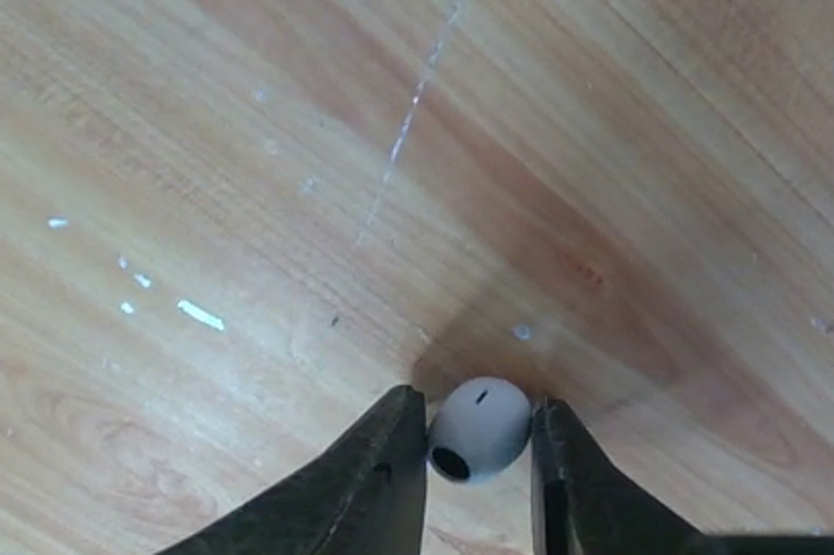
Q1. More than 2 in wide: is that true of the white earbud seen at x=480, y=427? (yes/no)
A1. No.

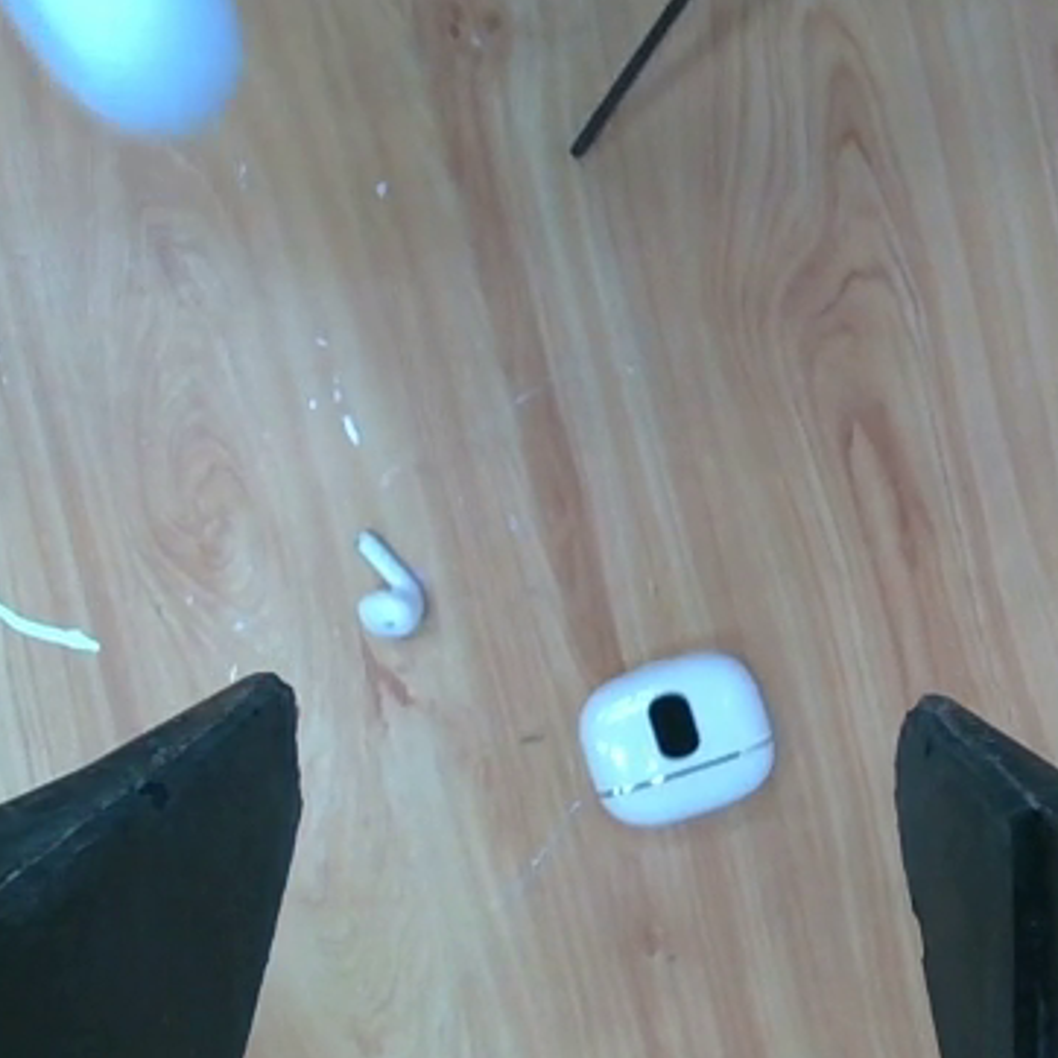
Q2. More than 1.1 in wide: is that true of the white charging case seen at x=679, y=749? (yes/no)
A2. Yes.

